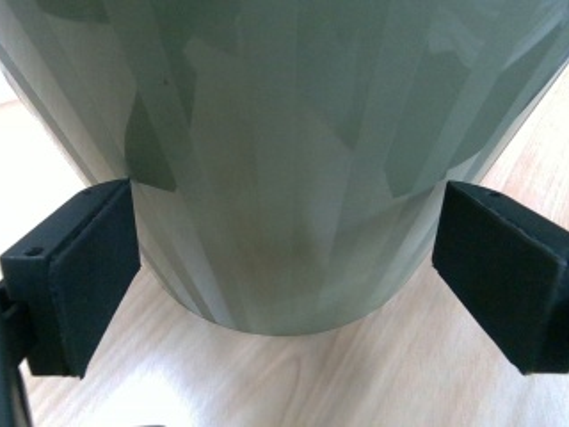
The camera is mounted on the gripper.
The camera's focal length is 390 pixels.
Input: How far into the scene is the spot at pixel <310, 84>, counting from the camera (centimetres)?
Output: 7.5 cm.
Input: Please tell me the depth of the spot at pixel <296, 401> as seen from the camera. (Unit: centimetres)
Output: 16.0 cm.
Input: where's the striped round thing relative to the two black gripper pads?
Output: between them
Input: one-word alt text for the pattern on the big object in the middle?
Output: Stripes
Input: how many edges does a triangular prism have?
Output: A triangular prism has 9 edges.
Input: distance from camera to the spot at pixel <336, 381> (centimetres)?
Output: 16.5 cm.
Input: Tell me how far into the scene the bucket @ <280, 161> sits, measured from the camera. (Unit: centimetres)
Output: 9.0 cm.
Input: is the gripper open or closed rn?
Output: It's open, with the two fingers spread wide apart.
